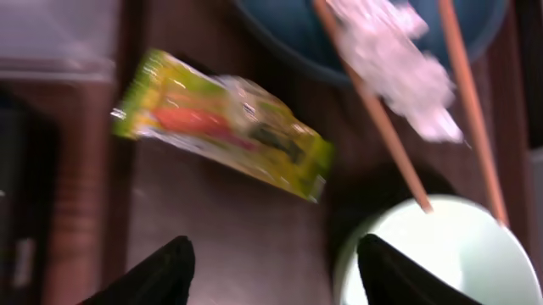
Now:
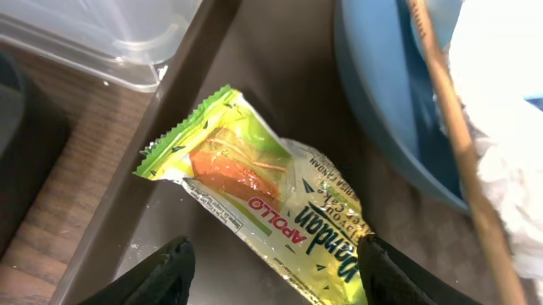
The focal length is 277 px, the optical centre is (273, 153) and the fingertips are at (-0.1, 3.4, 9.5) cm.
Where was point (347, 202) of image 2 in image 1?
[280, 111]
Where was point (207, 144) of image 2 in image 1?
[161, 100]
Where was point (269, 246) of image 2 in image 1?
[231, 157]
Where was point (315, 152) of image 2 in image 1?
[241, 80]
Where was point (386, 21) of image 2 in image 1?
out of view
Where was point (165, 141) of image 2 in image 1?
[128, 106]
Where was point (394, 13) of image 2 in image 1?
out of view
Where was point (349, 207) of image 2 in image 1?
[284, 113]
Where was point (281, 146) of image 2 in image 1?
[215, 84]
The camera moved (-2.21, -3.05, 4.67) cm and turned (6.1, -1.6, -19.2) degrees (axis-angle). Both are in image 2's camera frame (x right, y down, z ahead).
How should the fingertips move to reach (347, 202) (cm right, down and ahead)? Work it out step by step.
Same point in image 1: (280, 111)
Lens distortion: small
Corrected for the turn = (280, 111) rotated by (-6.1, 1.6, 19.2) degrees = (296, 146)
Parallax in y = 146 - 202 = -56 px
Pixels from centre = 146 - 153 = -7 px
Depth = (focal length * move down - pixels from centre * move ahead) / parallax = (277 * (-3.05) - (-7) * 4.67) / (-56) = (-844.85 - (-32.69)) / (-56) = -812.16 / (-56) = 14.5 cm
Right of the camera = (x - centre x) * depth / focal length = (347 - 273) * 14.5 / 277 = 3.9 cm
Down from the camera = (y - centre y) * depth / focal length = (202 - 153) * 14.5 / 277 = 2.6 cm
From the fingertips = (right, down, depth) - fingertips = (3.9, 2.6, 14.5) - (-0.1, 3.4, 9.5) = (4.0, -0.8, 5.0) cm
Would the fingertips close on that exact spot? no
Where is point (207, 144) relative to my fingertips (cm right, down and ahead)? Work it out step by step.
Same point in image 1: (161, 100)
Lens distortion: small
Corrected for the turn = (161, 100) rotated by (-6.1, 1.6, 19.2) degrees = (190, 99)
Parallax in y = 99 - 144 = -45 px
Pixels from centre = 99 - 153 = -54 px
Depth = (focal length * move down - pixels from centre * move ahead) / parallax = (277 * (-3.05) - (-54) * 4.67) / (-45) = (-844.85 - (-252.18)) / (-45) = -592.67 / (-45) = 13.2 cm
Right of the camera = (x - centre x) * depth / focal length = (207 - 273) * 13.2 / 277 = -3.1 cm
Down from the camera = (y - centre y) * depth / focal length = (144 - 153) * 13.2 / 277 = -0.4 cm
From the fingertips = (right, down, depth) - fingertips = (-3.1, -0.4, 13.2) - (-0.1, 3.4, 9.5) = (-3.0, -3.8, 3.7) cm
Would the fingertips close on that exact spot? no
